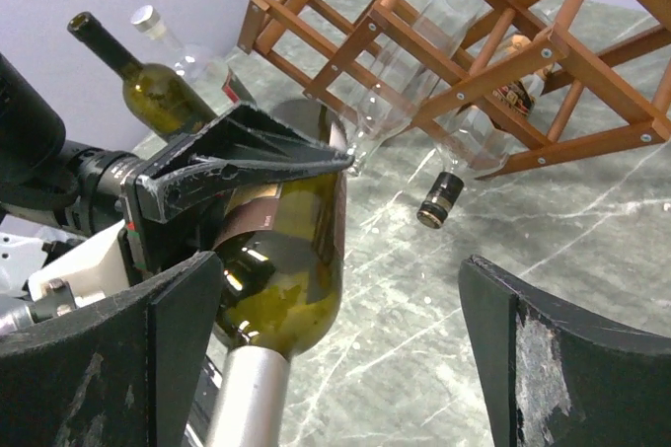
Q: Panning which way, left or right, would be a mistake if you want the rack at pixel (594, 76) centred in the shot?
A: left
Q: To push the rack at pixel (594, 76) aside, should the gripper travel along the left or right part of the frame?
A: right
